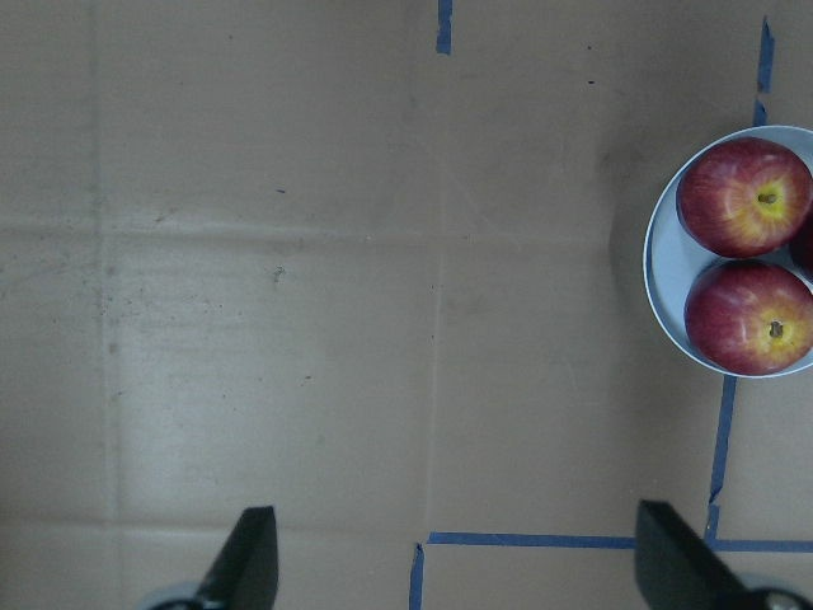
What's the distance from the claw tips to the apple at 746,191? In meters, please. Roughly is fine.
Around 0.31 meters, I'd say.
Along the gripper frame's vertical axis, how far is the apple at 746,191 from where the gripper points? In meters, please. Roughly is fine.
Shift 0.11 meters up.
